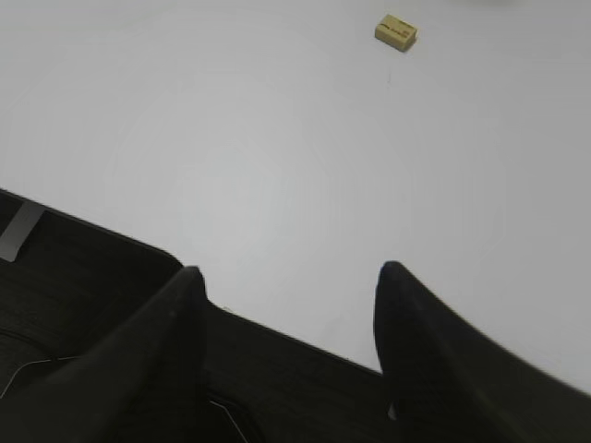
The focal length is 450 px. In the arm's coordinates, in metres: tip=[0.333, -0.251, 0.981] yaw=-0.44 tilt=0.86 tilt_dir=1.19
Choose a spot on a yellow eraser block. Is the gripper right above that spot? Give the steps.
Yellow eraser block: at (392, 31)
Spot straight below the gripper: (314, 397)
Error right in the picture ≈ 0.081 m
Error up in the picture ≈ 0.275 m
Picture right, in the arm's axes = (cos(yaw), sin(yaw)) = (cos(-0.44), sin(-0.44)) = (0.905, -0.426)
Picture up, in the arm's axes = (-sin(yaw), cos(yaw)) = (0.426, 0.905)
Move = error right × picture right + error up × picture up = 0.081 × (0.905, -0.426) + 0.275 × (0.426, 0.905) = (0.190, 0.214) m
Target = tip + move = (0.333, -0.251) + (0.190, 0.214) = (0.523, -0.037) m
Length of the move = √(0.190² + 0.214²) = 0.286 m
Lined up (within 0.02 m)? 0.286 ≥ 0.02, so no
